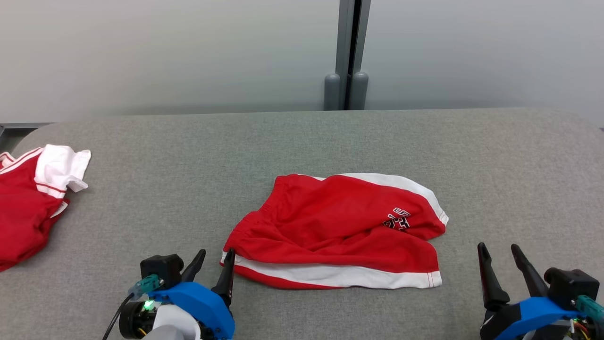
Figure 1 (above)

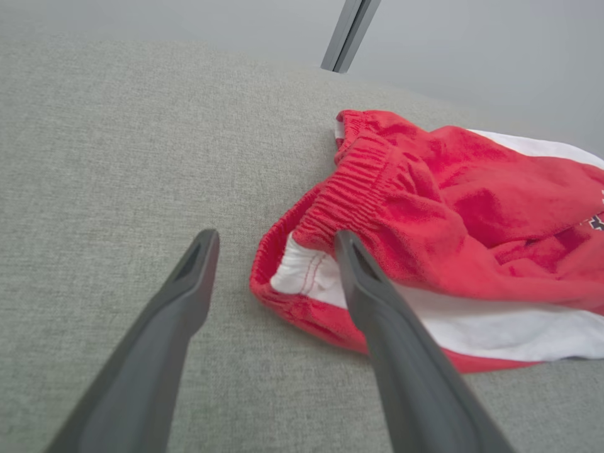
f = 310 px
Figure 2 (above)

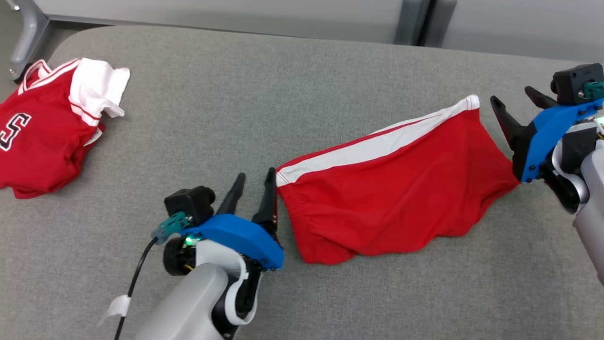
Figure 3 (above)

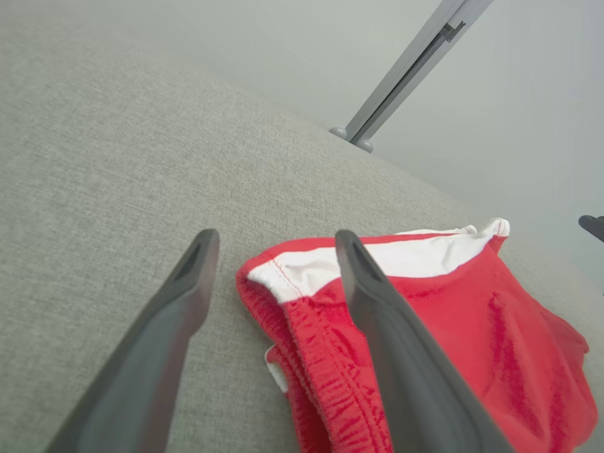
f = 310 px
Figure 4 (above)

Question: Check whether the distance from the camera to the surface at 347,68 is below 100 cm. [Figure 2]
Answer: Yep.

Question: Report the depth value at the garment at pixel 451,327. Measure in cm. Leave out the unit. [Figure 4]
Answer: 22.6

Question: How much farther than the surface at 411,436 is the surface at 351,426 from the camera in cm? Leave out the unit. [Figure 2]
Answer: 8.0

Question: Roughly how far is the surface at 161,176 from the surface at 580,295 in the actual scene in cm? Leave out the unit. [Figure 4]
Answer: 54.8

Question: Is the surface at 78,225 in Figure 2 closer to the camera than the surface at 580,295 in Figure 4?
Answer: Yep.

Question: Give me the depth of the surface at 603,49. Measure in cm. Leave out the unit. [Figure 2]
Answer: 66.1

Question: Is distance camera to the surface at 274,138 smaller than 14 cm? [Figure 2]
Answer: Nope.

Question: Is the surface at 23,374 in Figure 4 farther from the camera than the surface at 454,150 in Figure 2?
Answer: Nope.

